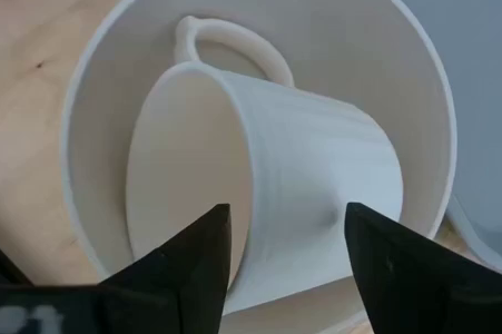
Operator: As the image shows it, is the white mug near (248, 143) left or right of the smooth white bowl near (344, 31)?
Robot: Left.
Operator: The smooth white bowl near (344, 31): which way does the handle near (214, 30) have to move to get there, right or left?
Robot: Right.
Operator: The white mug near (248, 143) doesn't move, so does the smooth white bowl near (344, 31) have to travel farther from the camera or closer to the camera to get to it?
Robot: Closer.
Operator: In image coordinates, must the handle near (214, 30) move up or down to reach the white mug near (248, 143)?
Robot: Down.
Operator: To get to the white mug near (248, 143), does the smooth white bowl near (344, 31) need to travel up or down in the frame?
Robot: Down.
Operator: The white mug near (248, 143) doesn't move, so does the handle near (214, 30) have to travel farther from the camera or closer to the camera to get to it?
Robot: Closer.
